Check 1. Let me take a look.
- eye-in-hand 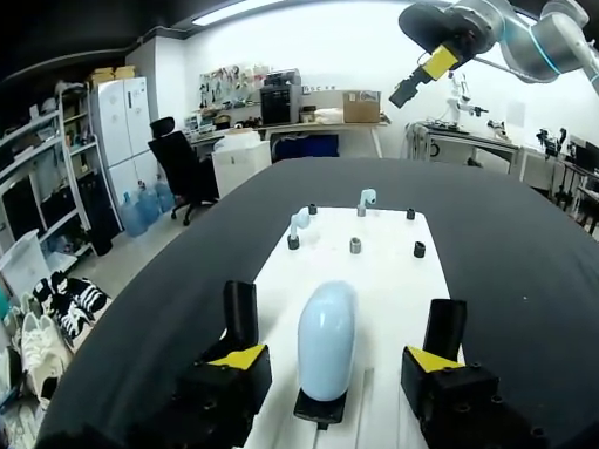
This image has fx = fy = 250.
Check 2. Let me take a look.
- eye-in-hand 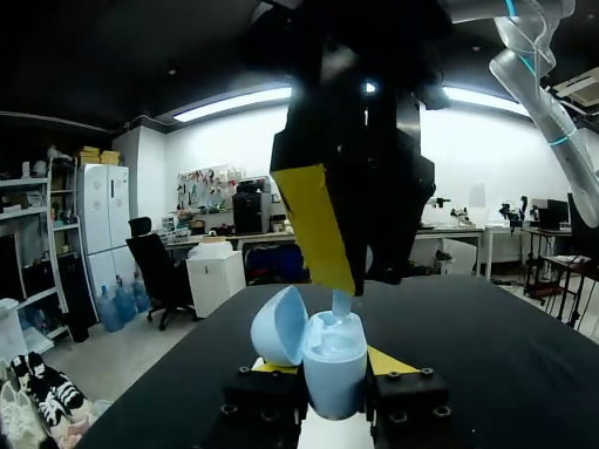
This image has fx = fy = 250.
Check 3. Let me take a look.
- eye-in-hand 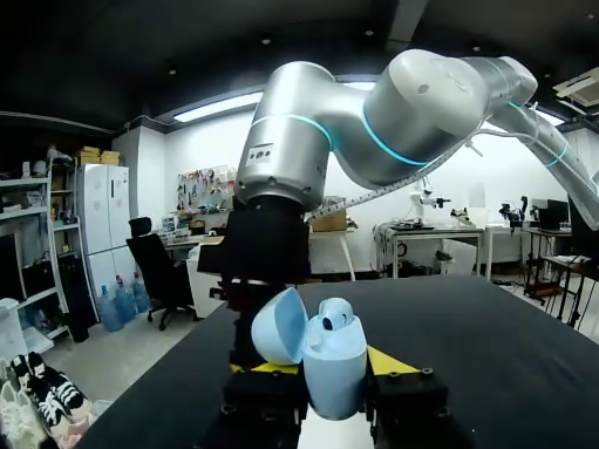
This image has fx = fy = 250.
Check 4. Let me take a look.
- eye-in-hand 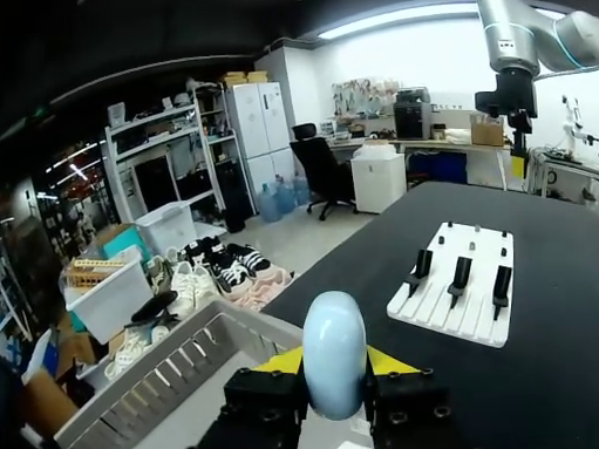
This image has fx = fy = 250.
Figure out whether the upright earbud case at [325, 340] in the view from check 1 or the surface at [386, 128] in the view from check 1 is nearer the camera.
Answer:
the upright earbud case at [325, 340] in the view from check 1
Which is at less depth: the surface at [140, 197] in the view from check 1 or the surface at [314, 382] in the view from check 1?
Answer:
the surface at [314, 382] in the view from check 1
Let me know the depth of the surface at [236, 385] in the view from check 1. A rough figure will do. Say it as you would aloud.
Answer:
seven centimetres
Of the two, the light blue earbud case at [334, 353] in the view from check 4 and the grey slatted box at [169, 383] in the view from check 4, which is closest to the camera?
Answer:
the light blue earbud case
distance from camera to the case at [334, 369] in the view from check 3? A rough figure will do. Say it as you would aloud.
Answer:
eight centimetres
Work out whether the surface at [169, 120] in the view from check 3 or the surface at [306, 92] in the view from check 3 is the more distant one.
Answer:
the surface at [169, 120] in the view from check 3
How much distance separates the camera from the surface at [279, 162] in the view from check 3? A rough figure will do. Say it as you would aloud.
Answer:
twenty-two centimetres
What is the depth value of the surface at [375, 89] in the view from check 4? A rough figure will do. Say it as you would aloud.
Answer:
three hundred seven centimetres
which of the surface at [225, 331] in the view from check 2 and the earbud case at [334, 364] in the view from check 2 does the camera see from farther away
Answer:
the surface at [225, 331] in the view from check 2
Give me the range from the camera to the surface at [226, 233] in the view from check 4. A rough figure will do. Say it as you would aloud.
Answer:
three hundred thirteen centimetres
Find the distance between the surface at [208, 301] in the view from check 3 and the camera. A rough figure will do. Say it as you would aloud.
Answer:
two hundred seventeen centimetres
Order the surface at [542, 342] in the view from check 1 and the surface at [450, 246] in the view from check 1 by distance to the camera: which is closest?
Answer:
the surface at [542, 342] in the view from check 1
